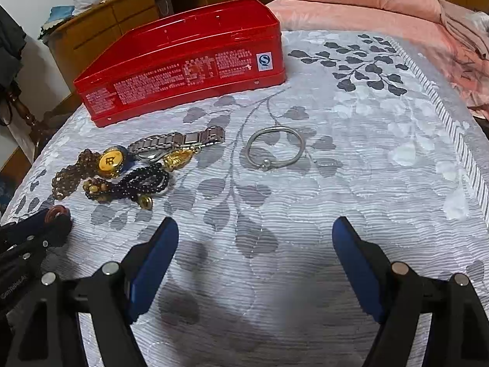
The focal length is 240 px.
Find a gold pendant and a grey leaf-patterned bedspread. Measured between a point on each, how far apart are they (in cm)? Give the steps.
Gold pendant: at (178, 158), depth ≈ 18.4 cm
Grey leaf-patterned bedspread: at (255, 318), depth ≈ 10.3 cm
Offset across the image ≈ 10.3 cm
Depth offset = 18.4 - 10.3 = 8.1 cm
Distance = sqrt(offset across the image^2 + depth offset^2) = sqrt(10.3^2 + 8.1^2) = 13.1 cm
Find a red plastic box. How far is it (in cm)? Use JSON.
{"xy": [216, 50], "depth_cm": 21.1}
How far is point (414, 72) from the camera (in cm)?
24.1
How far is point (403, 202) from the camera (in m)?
0.134
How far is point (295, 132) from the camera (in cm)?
19.2
